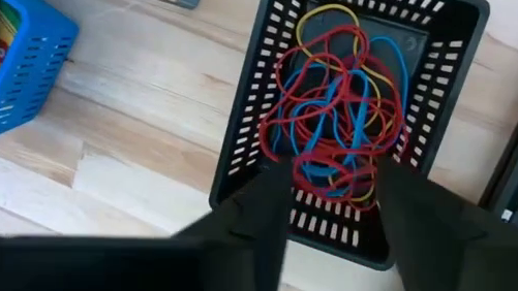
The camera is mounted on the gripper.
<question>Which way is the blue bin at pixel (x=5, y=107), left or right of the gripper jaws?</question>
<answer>left</answer>
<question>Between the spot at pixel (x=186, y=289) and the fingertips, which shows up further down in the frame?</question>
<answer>the spot at pixel (x=186, y=289)</answer>
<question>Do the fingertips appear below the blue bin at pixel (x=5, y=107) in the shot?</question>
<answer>yes</answer>
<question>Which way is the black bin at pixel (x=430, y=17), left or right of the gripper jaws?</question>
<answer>right</answer>
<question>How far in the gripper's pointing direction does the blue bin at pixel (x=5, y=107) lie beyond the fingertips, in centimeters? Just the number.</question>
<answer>11.5</answer>
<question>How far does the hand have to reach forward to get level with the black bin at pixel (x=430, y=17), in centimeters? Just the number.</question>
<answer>10.8</answer>
